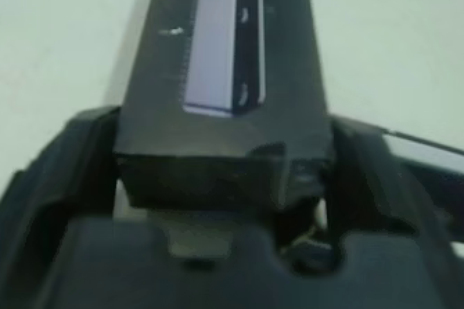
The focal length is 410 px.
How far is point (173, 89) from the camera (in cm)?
10.4
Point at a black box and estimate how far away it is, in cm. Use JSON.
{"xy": [225, 126], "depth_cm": 9.7}
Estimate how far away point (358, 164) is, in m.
0.085
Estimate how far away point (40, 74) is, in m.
0.135
